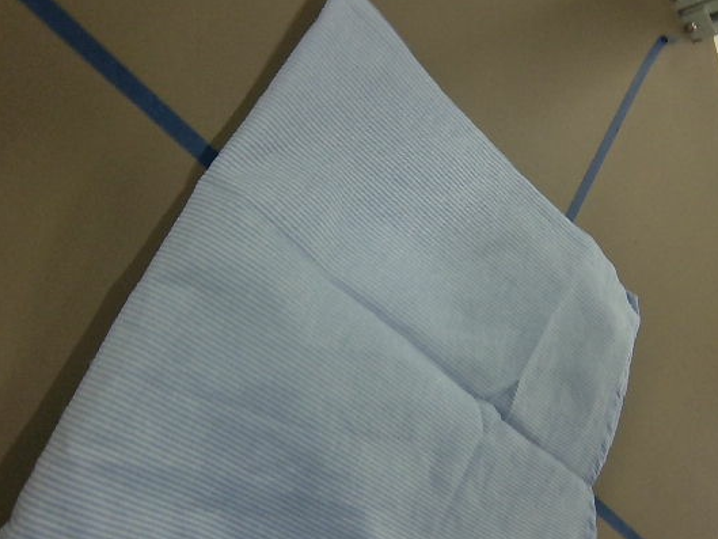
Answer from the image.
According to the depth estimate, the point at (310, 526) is 33 centimeters from the camera.
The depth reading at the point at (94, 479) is 27 centimeters.
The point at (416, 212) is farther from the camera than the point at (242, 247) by 6 centimeters.
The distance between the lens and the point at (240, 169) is 31 centimeters.
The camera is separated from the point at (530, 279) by 42 centimeters.
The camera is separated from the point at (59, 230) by 27 centimeters.
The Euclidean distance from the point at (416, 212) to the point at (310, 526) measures 18 centimeters.
